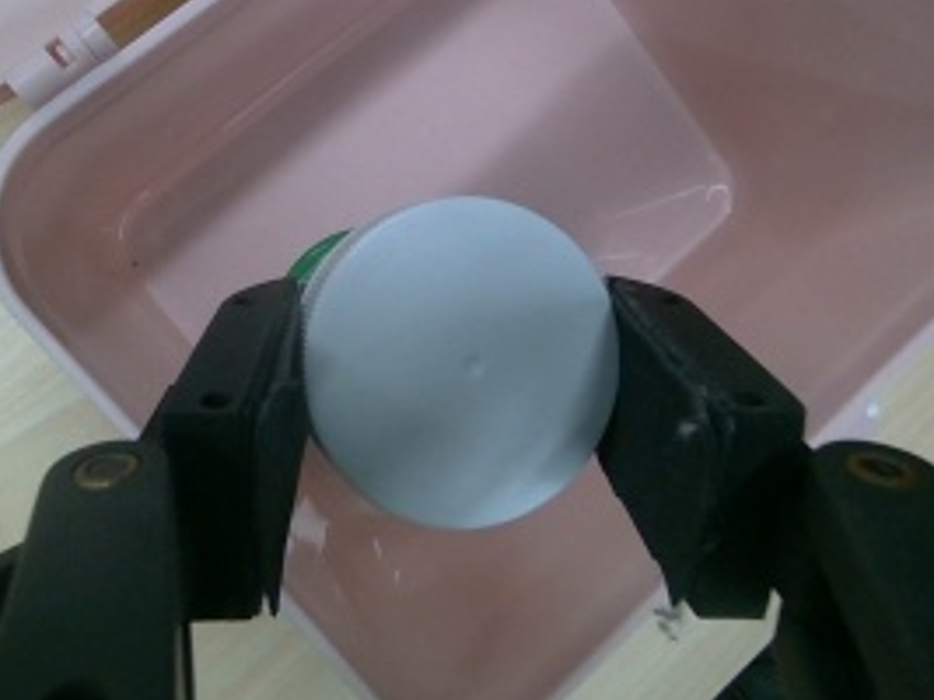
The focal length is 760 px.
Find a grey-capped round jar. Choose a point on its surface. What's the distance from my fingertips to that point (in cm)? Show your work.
Where the fingertips would meet: at (442, 341), depth ≈ 11.4 cm
Grey-capped round jar: at (460, 362), depth ≈ 9.2 cm
Ahead = object depth - fingertip depth = 9.2 - 11.4 = -2.2 cm
Right of the fingertips ≈ 0.0 cm
Down from the fingertips ≈ 0.1 cm
Total distance = sqrt(ahead^2 + right^2 + down^2) = sqrt((-2.2)^2 + 0.0^2 + 0.1^2) = 2.2 cm
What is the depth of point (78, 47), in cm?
13.4
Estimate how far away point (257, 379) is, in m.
0.08
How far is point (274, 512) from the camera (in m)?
0.08
